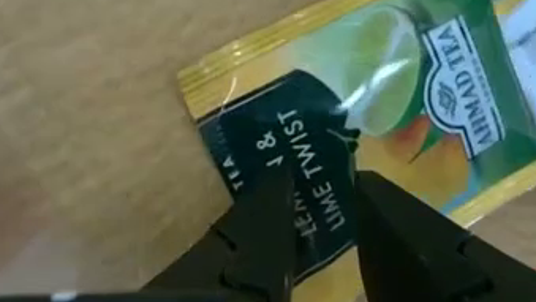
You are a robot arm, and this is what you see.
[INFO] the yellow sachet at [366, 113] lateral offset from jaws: right 0.01 meters
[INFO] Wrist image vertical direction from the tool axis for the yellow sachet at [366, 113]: up
